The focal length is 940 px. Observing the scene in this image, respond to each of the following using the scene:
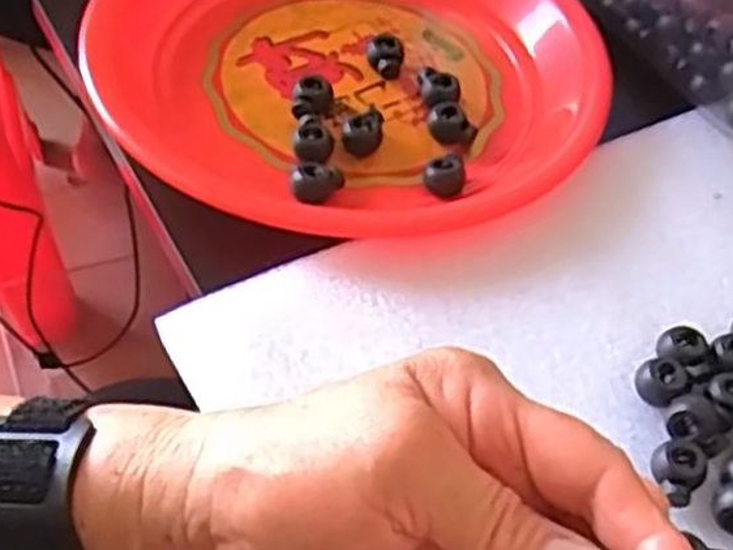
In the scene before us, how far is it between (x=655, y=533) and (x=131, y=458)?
0.465ft

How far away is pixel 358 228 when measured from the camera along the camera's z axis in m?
0.369

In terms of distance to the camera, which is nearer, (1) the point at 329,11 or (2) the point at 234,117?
(2) the point at 234,117

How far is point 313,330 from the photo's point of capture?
341mm

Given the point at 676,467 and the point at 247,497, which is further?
the point at 676,467

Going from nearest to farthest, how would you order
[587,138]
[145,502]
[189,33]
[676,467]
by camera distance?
[145,502]
[676,467]
[587,138]
[189,33]

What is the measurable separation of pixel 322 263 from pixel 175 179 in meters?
0.066

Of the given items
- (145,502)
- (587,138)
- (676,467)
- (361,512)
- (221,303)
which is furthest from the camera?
(587,138)

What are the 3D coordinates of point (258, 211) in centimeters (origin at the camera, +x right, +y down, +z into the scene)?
(-4.1, -2.4, 36.1)

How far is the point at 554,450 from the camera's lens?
0.798ft

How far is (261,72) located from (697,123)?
202 millimetres

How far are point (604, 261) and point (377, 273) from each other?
0.305 feet

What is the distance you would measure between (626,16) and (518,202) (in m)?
0.146

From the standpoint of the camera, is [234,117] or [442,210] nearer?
[442,210]

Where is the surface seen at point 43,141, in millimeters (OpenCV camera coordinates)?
(-486, -199, 1429)

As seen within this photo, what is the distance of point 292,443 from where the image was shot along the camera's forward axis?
240 mm

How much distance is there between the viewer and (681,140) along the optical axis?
434mm

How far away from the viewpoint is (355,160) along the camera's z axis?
16.20 inches

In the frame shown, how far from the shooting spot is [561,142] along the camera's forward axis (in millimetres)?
403

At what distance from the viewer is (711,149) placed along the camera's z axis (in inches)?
16.87

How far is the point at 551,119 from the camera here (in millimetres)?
414

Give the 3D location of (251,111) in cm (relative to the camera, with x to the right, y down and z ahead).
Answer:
(-5.3, -7.4, 43.4)

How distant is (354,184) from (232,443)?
0.180 m
